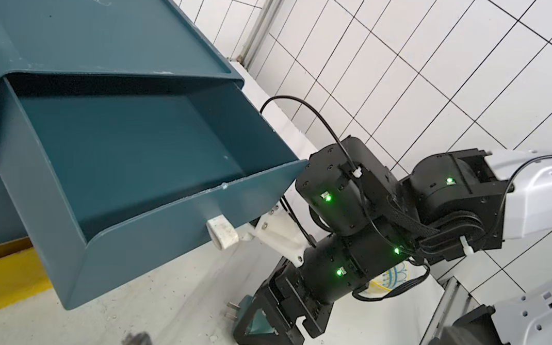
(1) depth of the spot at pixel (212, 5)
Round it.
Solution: About 79 centimetres.
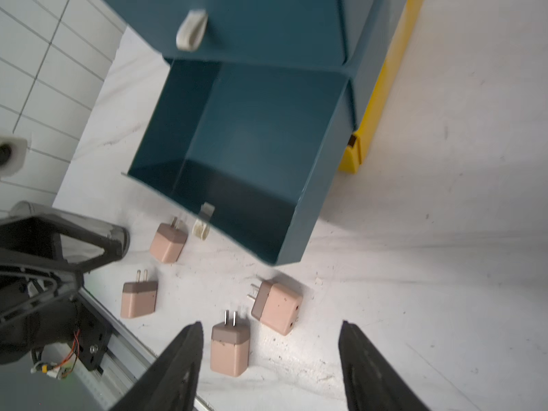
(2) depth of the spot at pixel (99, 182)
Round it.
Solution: About 49 centimetres.
